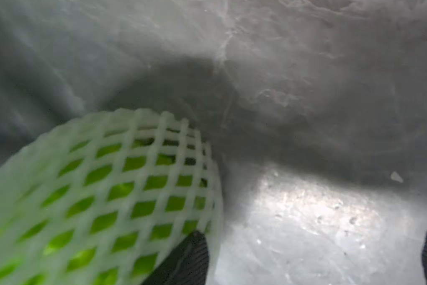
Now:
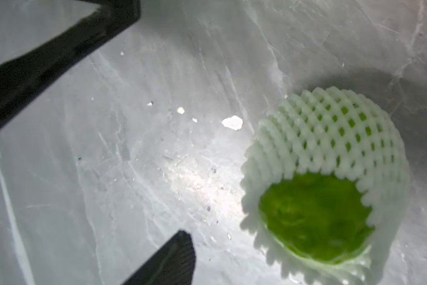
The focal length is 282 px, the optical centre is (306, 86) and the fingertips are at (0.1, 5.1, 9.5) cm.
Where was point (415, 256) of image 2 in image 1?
[302, 273]
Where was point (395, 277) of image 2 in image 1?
out of view
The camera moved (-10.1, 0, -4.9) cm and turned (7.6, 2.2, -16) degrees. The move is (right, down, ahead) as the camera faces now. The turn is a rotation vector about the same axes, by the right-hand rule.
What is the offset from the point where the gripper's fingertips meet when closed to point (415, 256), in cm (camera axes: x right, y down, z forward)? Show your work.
Match in image 1: (302, 273)
Lens distortion: small
Corrected for the turn = (302, 273) rotated by (-7.6, -2.2, 16) degrees = (228, 322)
Shift in x = 228 - 415 = -187 px
Pixels from centre = 228 - 306 = -78 px
Depth = (focal length × move right - pixels from centre × move ahead) / shift = (282 × (-10.1) - (-78) × (-4.9)) / (-187) = (-2848.2 - 382.2) / (-187) = -3230.4 / (-187) = 17.3 cm
Right of the camera ≈ 6.7 cm
Down from the camera ≈ 9.8 cm
From the fingertips = (right, down, depth) - fingertips = (6.7, 9.8, 17.3) - (0.1, 5.1, 9.5) = (6.6, 4.7, 7.8) cm
If I closed now, would that point be between the fingertips? no
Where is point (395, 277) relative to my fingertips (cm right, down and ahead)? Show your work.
Match in image 1: out of view, so can't triangulate
Depth ≈ 17.5 cm
Right of the camera ≈ 5.5 cm
Down from the camera ≈ 11.1 cm
From the fingertips = (right, down, depth) - fingertips = (5.5, 11.1, 17.5) - (0.1, 5.1, 9.5) = (5.4, 6.0, 8.0) cm
If I closed now, would that point be between the fingertips? no
